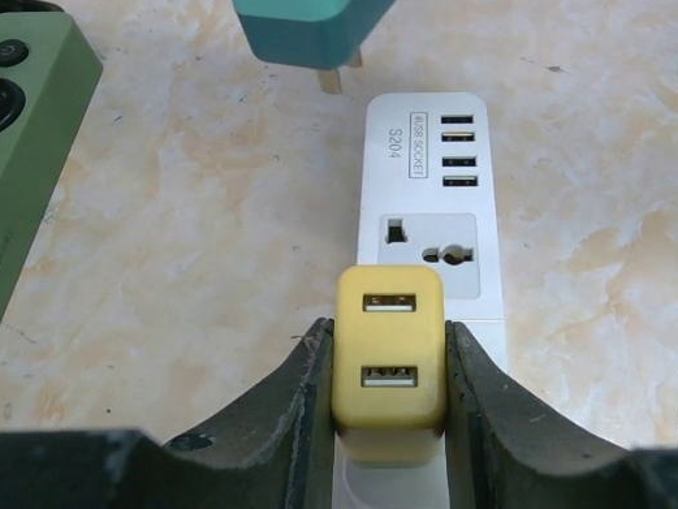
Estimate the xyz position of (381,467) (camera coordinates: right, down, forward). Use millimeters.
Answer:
(12, 58, 152)

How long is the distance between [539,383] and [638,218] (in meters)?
0.087

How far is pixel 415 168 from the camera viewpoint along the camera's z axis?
208mm

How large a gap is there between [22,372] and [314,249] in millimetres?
117

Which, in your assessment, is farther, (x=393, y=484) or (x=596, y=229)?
(x=596, y=229)

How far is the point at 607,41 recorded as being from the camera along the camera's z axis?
10.99 inches

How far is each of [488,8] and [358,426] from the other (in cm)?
26.2

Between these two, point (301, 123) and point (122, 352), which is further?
point (301, 123)

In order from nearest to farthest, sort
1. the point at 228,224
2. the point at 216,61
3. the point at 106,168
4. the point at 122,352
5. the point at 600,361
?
the point at 600,361
the point at 122,352
the point at 228,224
the point at 106,168
the point at 216,61

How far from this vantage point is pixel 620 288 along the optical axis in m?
0.207

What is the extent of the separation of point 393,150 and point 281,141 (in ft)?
0.230

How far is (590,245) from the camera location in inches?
8.59

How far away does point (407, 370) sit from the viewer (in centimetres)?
12.3

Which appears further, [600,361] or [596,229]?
[596,229]

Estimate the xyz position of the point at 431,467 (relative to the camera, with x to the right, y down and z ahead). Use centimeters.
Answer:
(2.5, 5.8, 15.1)

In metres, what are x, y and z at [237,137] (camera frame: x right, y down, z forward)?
(-0.047, -0.055, 0.268)

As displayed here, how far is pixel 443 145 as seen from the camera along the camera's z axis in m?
0.213

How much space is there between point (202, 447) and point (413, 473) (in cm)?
9.5

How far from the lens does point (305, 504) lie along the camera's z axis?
0.267 ft

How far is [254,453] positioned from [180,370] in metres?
0.152

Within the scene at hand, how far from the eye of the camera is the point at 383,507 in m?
0.152

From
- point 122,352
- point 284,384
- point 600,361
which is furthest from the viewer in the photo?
point 122,352

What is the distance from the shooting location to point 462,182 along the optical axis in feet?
0.664
